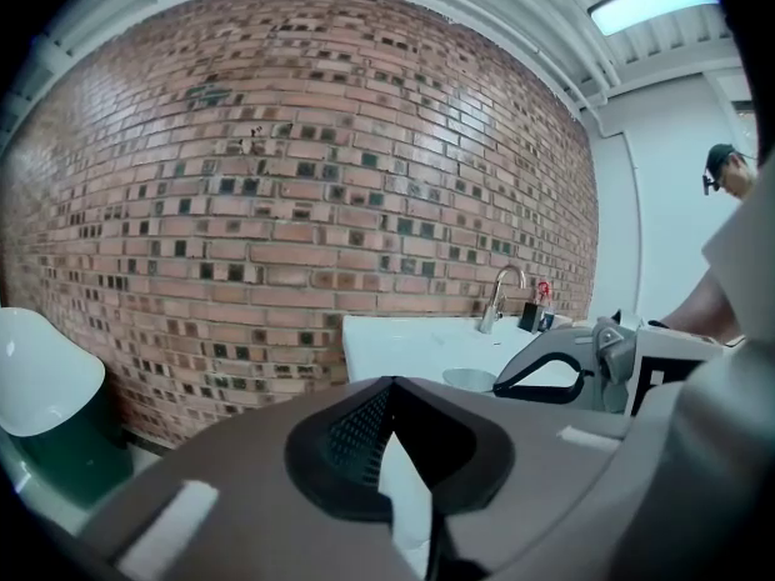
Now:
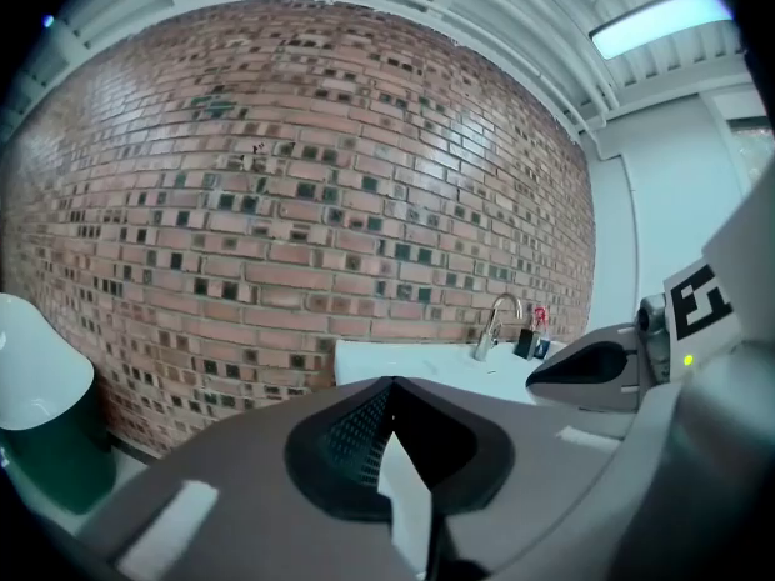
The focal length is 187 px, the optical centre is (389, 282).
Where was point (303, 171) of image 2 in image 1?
[302, 151]
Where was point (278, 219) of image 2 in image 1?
[279, 199]
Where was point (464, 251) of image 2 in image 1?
[466, 225]
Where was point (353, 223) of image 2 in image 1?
[354, 199]
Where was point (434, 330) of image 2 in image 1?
[439, 304]
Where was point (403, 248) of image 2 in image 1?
[405, 222]
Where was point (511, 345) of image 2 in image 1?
[516, 319]
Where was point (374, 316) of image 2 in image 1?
[379, 291]
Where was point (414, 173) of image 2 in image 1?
[413, 148]
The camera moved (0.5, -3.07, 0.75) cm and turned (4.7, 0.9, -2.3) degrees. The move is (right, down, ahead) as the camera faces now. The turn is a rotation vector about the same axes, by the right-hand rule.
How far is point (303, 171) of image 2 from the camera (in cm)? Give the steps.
In image 1: (302, 151)
Lens distortion: too large to triangulate
Estimated depth ≈ 46.0 cm
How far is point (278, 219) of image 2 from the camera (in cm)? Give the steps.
In image 1: (279, 199)
Lens distortion: too large to triangulate
Estimated depth ≈ 45.2 cm
